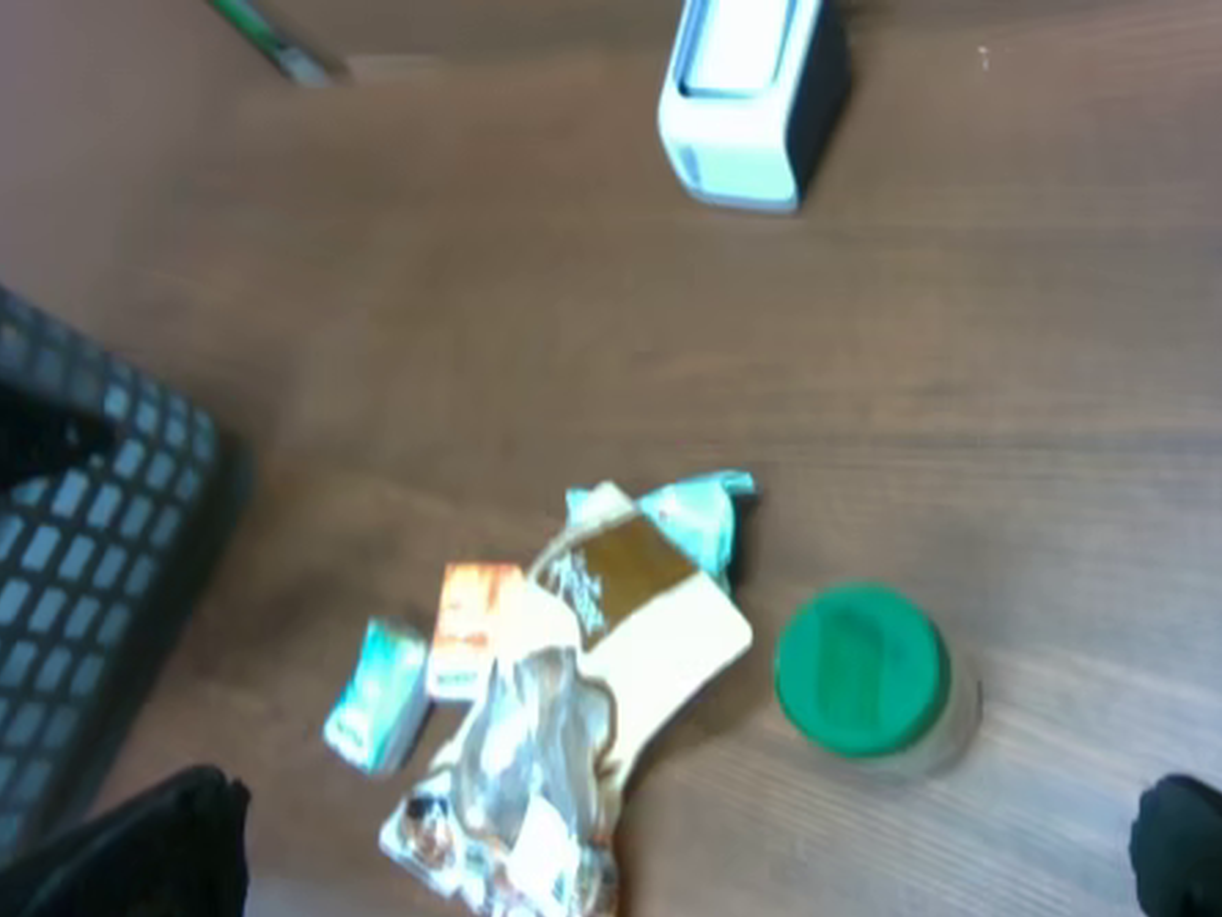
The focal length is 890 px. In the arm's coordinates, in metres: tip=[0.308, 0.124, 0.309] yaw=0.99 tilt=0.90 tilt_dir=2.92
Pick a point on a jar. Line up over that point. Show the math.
Jar: pixel (880, 695)
Where the gripper would land: (1033, 852)
Offset right in the image: about -0.040 m
Offset up in the image: about 0.054 m
Image right, in the arm's axes = (cos(yaw), sin(yaw)) = (cos(0.99), sin(0.99)) = (0.549, 0.836)
Image up, in the arm's axes = (-sin(yaw), cos(yaw)) = (-0.836, 0.549)
Move = offset right * image right + offset up * image up = -0.040 * (0.549, 0.836) + 0.054 * (-0.836, 0.549) = (-0.067, -0.004) m
Target = tip + move = (0.308, 0.124) + (-0.067, -0.004) = (0.241, 0.120) m
Length of the move = sqrt((-0.067)^2 + (-0.004)^2) = 0.067 m
Lined up to begin with (within 0.02 m)? 0.067 >= 0.02, so no
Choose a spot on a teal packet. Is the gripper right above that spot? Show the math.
Teal packet: pixel (693, 509)
Where the gripper would land: (1033, 852)
Offset right in the image: about -0.142 m
Offset up in the image: about 0.162 m
Image right, in the arm's axes = (cos(yaw), sin(yaw)) = (cos(0.99), sin(0.99)) = (0.549, 0.836)
Image up, in the arm's axes = (-sin(yaw), cos(yaw)) = (-0.836, 0.549)
Move = offset right * image right + offset up * image up = -0.142 * (0.549, 0.836) + 0.162 * (-0.836, 0.549) = (-0.213, -0.030) m
Target = tip + move = (0.308, 0.124) + (-0.213, -0.030) = (0.095, 0.094) m
Length of the move = sqrt((-0.213)^2 + (-0.030)^2) = 0.215 m
Lined up (within 0.02 m)? 0.215 >= 0.02, so no
